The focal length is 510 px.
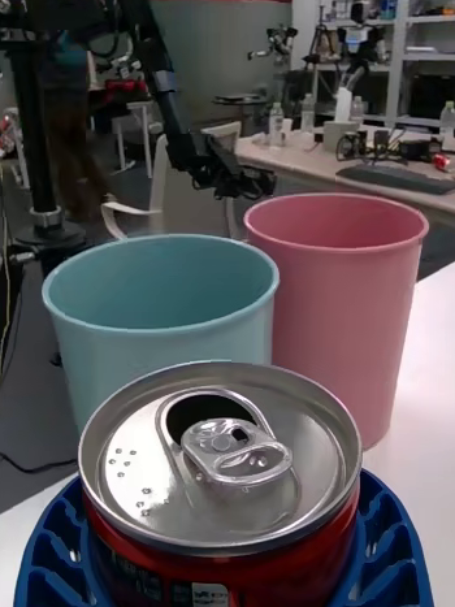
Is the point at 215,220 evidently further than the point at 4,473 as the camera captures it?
Yes

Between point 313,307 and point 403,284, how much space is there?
3.10 inches

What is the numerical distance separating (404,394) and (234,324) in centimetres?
35.6

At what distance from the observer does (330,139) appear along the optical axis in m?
2.299

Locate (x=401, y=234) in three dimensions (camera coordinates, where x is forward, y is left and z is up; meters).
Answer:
(0.490, -0.167, 0.066)

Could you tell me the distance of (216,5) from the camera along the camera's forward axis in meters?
6.950

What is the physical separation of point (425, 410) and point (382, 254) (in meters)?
0.248

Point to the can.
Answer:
(221,516)

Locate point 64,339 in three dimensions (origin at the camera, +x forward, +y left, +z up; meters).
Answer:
(0.319, 0.102, -0.023)

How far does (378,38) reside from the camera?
5256 millimetres

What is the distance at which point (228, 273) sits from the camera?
0.418 metres

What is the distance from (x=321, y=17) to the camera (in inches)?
280.92

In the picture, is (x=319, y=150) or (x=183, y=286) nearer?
(x=183, y=286)

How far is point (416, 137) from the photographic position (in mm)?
2533

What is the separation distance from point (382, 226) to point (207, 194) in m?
1.562

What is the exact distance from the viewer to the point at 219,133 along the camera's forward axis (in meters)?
1.885

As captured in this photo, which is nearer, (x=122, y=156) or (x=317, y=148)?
(x=317, y=148)

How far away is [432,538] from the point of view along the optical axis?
1.365 feet
